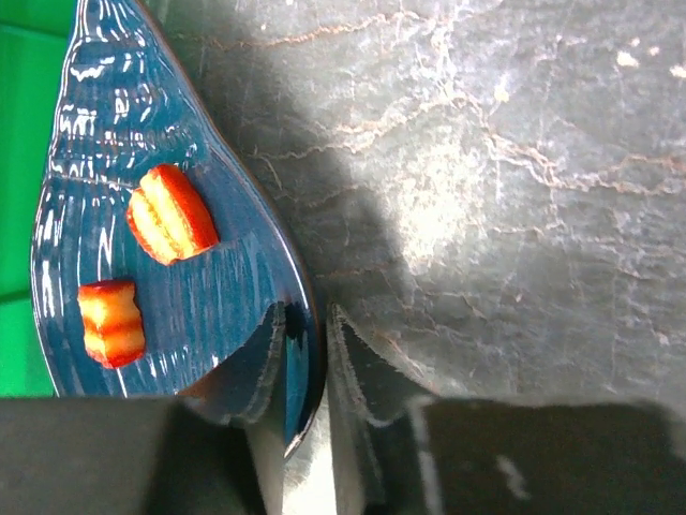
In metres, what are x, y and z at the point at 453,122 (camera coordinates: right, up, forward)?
(0.029, 0.035, 0.124)

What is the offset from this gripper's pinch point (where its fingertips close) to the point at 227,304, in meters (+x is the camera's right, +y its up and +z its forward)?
(-0.031, 0.001, 0.018)

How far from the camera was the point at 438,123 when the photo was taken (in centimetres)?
12.6

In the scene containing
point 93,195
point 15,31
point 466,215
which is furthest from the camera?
point 93,195

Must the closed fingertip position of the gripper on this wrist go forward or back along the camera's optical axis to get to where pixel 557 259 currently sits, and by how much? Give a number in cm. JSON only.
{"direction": "back", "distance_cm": 3.3}

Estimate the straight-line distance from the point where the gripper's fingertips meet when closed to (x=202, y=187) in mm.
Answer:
59

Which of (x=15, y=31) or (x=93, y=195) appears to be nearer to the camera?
(x=15, y=31)

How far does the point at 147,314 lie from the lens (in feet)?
0.629

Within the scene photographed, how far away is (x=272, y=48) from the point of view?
0.490 ft

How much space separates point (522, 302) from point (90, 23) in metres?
0.167

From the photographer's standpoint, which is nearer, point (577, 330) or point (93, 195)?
point (577, 330)

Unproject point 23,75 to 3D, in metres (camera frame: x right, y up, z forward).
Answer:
(-0.117, 0.067, 0.161)

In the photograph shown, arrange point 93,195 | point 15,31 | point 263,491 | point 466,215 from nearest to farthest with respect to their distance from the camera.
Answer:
point 263,491
point 466,215
point 15,31
point 93,195

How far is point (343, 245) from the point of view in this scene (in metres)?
0.148

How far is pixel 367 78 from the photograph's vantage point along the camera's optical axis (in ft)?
0.440

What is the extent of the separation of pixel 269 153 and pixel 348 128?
0.105ft

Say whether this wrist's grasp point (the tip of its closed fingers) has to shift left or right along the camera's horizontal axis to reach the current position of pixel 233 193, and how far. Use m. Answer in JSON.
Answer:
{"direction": "left", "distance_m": 0.026}

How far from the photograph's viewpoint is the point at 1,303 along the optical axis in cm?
20.2

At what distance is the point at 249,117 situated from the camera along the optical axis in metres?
0.159

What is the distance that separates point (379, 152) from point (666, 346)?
0.085m

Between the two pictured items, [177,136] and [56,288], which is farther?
[56,288]

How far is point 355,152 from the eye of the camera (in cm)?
14.1

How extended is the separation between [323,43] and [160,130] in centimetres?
6.9

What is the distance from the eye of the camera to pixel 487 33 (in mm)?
116

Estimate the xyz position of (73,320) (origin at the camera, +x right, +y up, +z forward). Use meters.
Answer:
(-0.122, -0.028, 0.202)

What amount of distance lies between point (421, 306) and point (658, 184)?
6.4 centimetres
